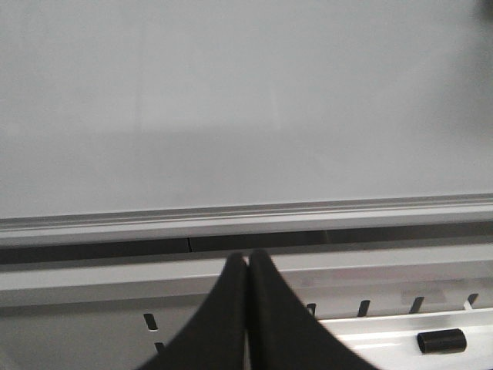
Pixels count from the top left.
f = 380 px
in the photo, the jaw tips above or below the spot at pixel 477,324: Above.
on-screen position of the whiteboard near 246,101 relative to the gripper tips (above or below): Above.
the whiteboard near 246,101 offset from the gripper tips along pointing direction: 141 mm.
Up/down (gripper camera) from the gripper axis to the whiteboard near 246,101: Up.
